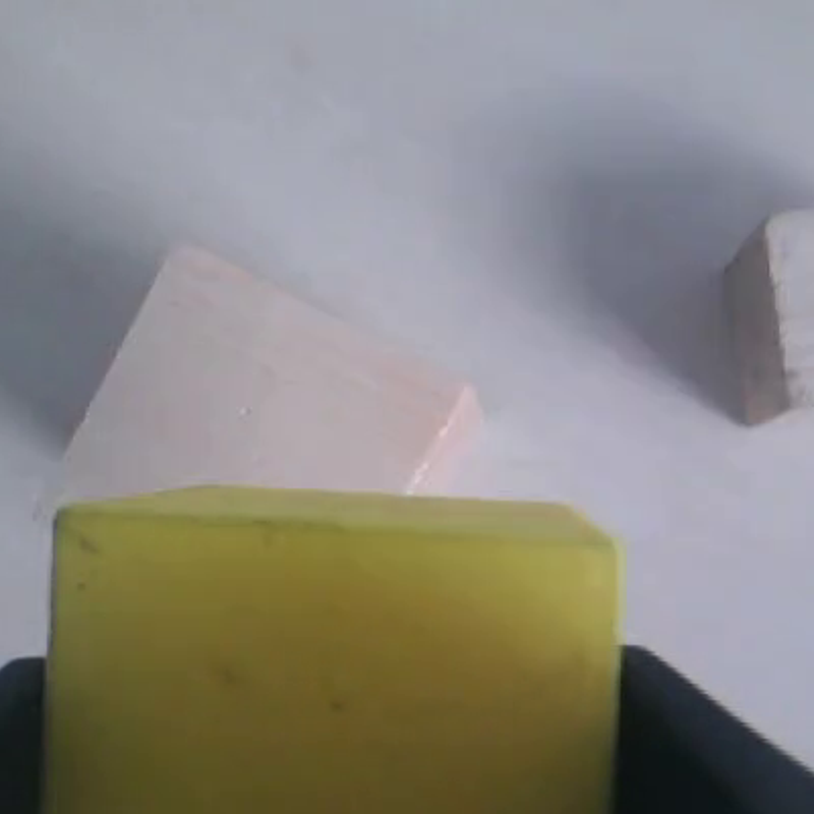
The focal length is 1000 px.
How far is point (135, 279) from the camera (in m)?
0.333
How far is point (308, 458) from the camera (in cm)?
23.2
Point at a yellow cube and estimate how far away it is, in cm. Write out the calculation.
Location: (332, 707)
Opposite edges: (47, 728), (610, 751)
Size in the image = √((610 - 47)² + (751 - 728)²) = 563 px
Actual size ≈ 5.3 cm
Depth = focal length × actual size / size in the image = 1000 × 5.3 / 563 = 9.4 cm
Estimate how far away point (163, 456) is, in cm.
24.2
